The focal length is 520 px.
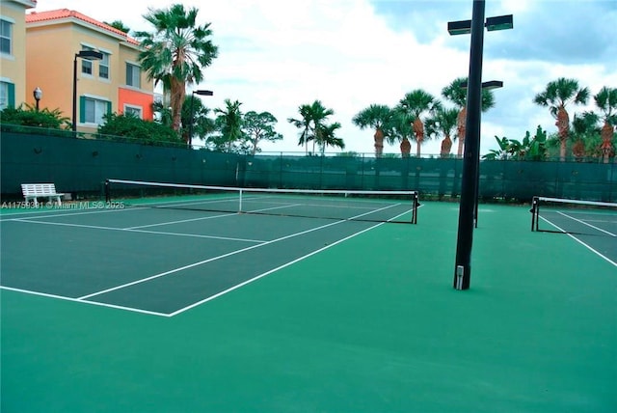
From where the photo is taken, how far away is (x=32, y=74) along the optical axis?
1032 inches

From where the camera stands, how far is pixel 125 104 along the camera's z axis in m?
28.8

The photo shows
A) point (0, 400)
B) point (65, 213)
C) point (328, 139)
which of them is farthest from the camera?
point (328, 139)

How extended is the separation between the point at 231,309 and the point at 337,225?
8662 millimetres

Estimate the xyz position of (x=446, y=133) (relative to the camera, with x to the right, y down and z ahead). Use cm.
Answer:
(927, -488, 3488)

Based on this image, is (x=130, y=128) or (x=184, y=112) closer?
(x=130, y=128)

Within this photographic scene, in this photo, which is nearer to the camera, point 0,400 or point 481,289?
point 0,400

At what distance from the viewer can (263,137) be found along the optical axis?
194 ft

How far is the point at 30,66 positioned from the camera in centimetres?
2628

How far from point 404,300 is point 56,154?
15.4 meters

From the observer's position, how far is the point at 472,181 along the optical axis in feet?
21.7

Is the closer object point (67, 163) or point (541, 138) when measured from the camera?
point (67, 163)

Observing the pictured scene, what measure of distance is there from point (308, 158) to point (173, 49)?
911 cm

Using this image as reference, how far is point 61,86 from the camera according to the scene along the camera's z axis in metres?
25.6

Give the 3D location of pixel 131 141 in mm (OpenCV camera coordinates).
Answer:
(-7306, -2687, 21500)

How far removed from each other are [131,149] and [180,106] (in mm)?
8339

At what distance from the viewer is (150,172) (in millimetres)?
22297

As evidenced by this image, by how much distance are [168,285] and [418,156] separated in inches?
848

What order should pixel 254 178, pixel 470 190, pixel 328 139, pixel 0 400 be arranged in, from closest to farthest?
pixel 0 400 < pixel 470 190 < pixel 254 178 < pixel 328 139

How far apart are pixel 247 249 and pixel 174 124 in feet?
67.2

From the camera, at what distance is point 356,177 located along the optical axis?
27.2m

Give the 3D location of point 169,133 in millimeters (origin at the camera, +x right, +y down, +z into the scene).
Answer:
(-7032, -3674, 26281)

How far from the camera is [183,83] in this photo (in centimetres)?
2795
